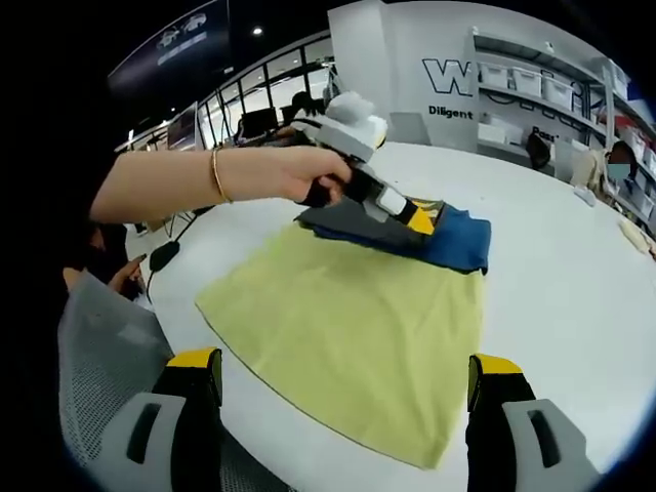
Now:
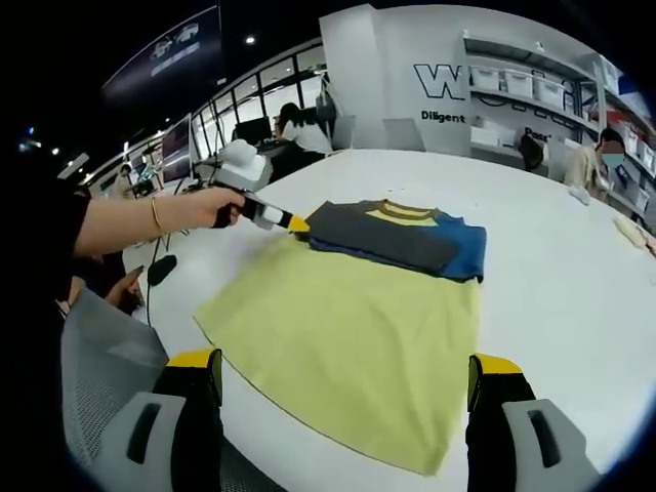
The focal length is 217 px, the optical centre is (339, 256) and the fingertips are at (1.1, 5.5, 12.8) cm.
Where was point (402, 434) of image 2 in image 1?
[403, 424]
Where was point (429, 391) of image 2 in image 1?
[431, 381]
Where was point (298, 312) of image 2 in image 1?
[302, 299]
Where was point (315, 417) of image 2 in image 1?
[316, 407]
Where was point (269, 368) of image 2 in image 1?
[270, 354]
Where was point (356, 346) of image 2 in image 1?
[359, 335]
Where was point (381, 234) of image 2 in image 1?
[387, 223]
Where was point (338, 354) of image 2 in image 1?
[341, 342]
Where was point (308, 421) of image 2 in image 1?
[309, 411]
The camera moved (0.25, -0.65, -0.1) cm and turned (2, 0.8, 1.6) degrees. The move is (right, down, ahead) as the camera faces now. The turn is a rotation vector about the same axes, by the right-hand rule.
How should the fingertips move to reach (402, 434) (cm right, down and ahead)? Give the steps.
Same point in image 1: (403, 424)
Lens distortion: too large to triangulate
Depth by eye ≈ 13.3 cm
Right of the camera ≈ 5.4 cm
Down from the camera ≈ 15.2 cm
Offset = (right, down, depth) − fingertips = (5.4, 15.2, 13.3) − (1.1, 5.5, 12.8) = (4.3, 9.7, 0.5) cm
Between the fingers? no
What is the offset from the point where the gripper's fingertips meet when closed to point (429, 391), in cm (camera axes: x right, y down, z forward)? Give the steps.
Same point in image 1: (431, 381)
Lens distortion: too large to triangulate
Depth by eye ≈ 16.1 cm
Right of the camera ≈ 8.4 cm
Down from the camera ≈ 12.5 cm
Offset = (right, down, depth) − fingertips = (8.4, 12.5, 16.1) − (1.1, 5.5, 12.8) = (7.3, 7.0, 3.3) cm
Between the fingers? no
